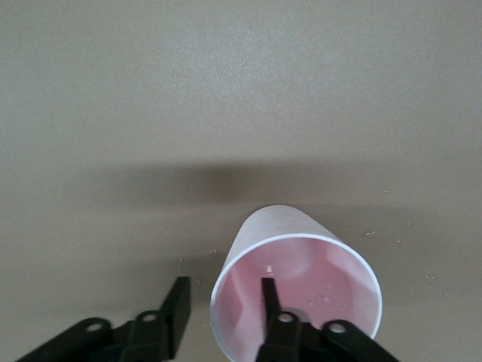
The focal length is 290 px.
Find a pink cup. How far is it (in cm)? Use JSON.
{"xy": [327, 283], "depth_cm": 18.6}
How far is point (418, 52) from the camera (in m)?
0.184
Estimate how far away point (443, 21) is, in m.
0.180
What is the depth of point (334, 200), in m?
0.206
